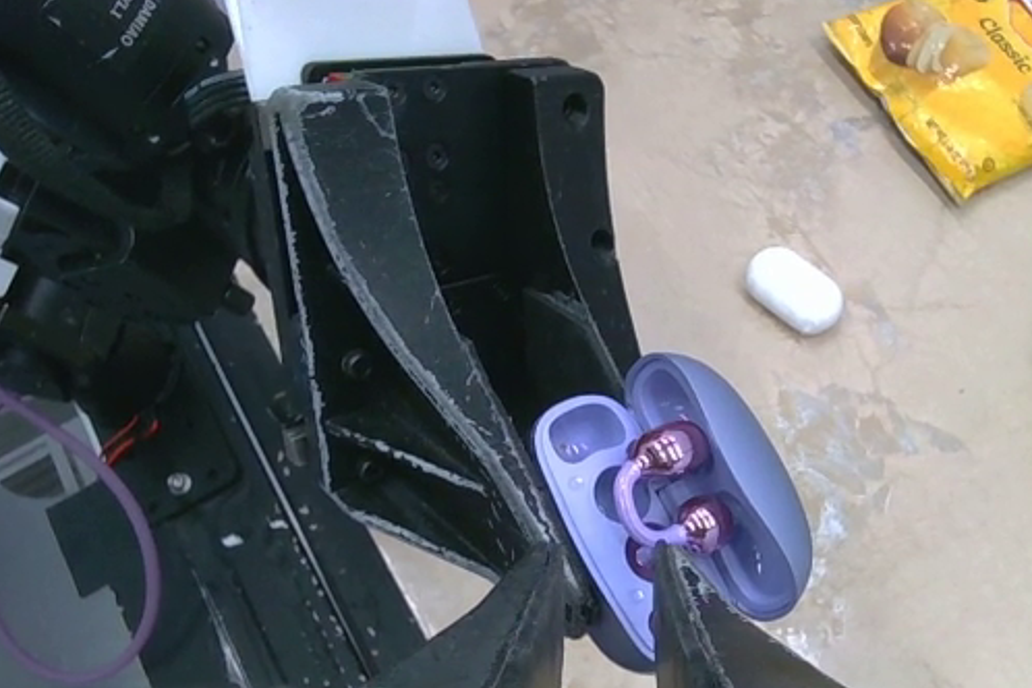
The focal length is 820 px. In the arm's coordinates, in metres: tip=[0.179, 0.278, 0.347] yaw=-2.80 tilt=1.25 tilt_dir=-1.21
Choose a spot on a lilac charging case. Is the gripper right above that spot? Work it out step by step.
Lilac charging case: pixel (585, 436)
Going straight down, the gripper lands at: (610, 578)
Error right in the image: about -0.006 m
Error up in the image: about 0.032 m
Image right, in the arm's axes = (cos(yaw), sin(yaw)) = (cos(-2.80), sin(-2.80)) = (-0.942, -0.335)
Image up, in the arm's axes = (-sin(yaw), cos(yaw)) = (0.335, -0.942)
Move = error right * image right + error up * image up = -0.006 * (-0.942, -0.335) + 0.032 * (0.335, -0.942) = (0.016, -0.028) m
Target = tip + move = (0.179, 0.278) + (0.016, -0.028) = (0.195, 0.250) m
Distance to move = sqrt(0.016^2 + (-0.028)^2) = 0.032 m
Lined up (within 0.02 m)? 0.032 >= 0.02, so no
